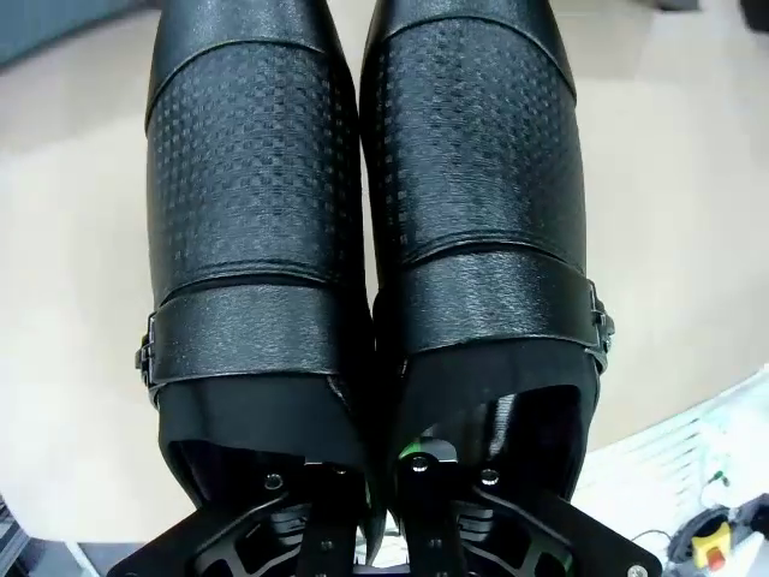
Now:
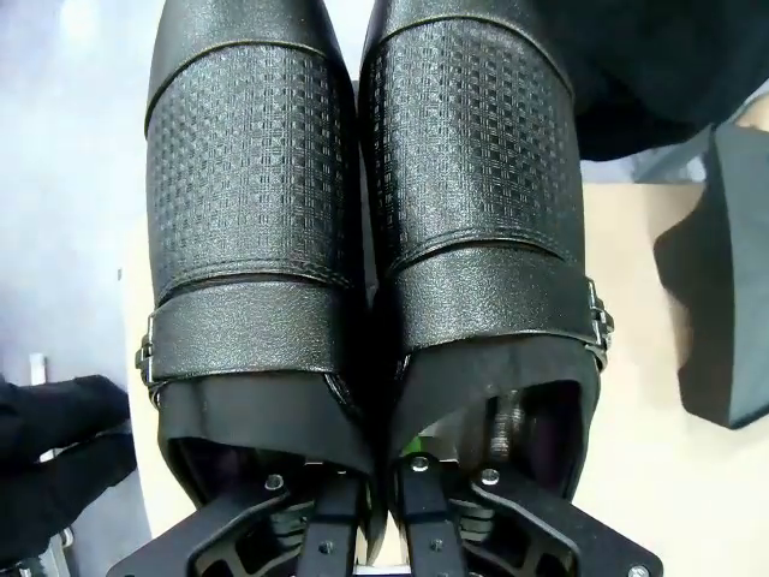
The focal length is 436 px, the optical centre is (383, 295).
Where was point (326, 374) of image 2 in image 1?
moved
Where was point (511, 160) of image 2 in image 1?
moved
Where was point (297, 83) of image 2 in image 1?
moved
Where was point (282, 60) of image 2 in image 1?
moved
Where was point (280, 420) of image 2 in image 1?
moved
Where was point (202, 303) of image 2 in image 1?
moved
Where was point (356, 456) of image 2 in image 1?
on the gripper
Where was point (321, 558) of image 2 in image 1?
on the gripper
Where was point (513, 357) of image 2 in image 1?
moved
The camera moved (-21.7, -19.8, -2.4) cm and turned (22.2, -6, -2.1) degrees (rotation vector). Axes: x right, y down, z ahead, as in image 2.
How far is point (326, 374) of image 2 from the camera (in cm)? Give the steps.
In image 1: it moved, so can't triangulate
Estimated depth: about 10.5 cm
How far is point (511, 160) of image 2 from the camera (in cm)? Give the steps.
In image 1: it moved, so can't triangulate
Estimated depth: about 11.5 cm
